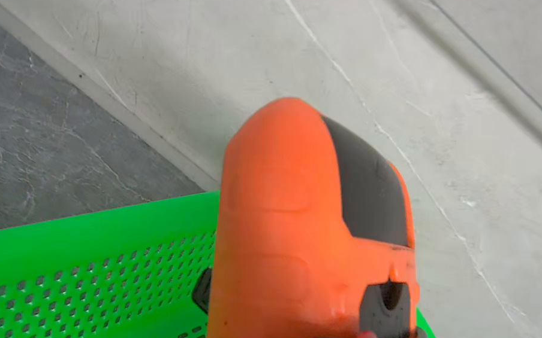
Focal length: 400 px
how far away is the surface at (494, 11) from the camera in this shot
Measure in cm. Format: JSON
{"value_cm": 26.4}
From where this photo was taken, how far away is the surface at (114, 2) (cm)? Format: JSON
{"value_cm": 35.6}
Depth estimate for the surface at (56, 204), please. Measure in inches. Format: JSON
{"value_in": 11.4}
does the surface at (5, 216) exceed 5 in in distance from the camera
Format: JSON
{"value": true}
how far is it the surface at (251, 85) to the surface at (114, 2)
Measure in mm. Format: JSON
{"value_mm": 132}
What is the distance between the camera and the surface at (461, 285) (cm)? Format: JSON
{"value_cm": 37.0}
